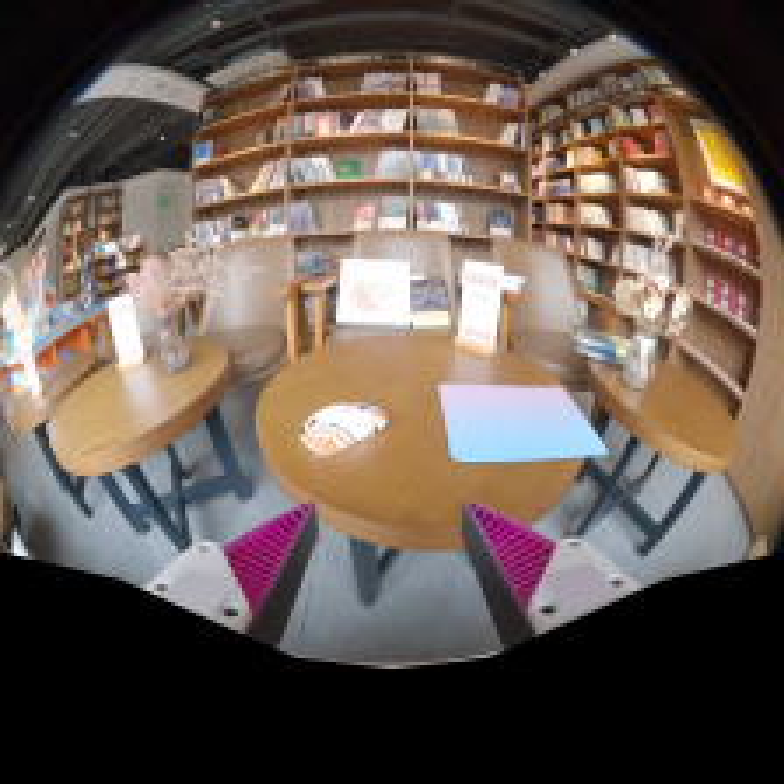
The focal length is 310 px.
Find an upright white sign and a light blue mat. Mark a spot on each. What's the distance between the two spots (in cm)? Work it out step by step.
Upright white sign: at (372, 295), depth ≈ 118.2 cm
Light blue mat: at (516, 425), depth ≈ 45.2 cm
Offset in the image plane ≈ 51.1 cm
Depth offset = 118.2 − 45.2 = 73.0 cm
Distance = √(offset in the image plane² + depth offset²) = √(51.1² + 73.0²) = 89.1 cm
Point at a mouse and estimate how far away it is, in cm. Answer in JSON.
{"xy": [341, 428], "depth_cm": 40.5}
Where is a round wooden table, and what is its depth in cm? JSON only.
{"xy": [414, 491], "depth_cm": 34.2}
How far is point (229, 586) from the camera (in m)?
0.071
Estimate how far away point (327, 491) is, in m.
0.338
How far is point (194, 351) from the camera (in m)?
0.712
